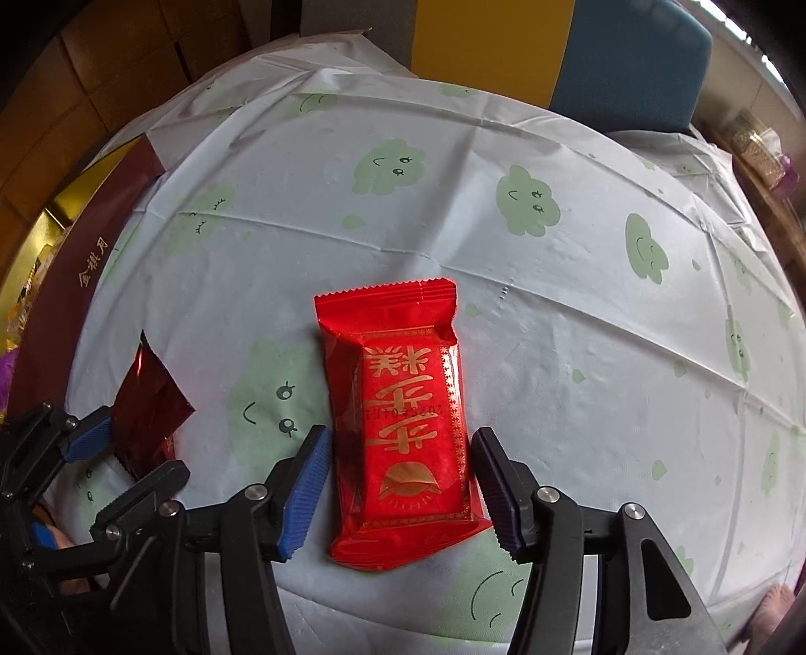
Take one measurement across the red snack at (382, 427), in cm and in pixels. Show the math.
Physical size ~ 4.8 cm
Edge pixels: (335, 435), (463, 416)
Apparent size = sqrt((463 - 335)**2 + (435 - 416)**2) = 129 px
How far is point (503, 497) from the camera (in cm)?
7.6
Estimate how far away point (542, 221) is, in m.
0.16
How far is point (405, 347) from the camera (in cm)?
11.3
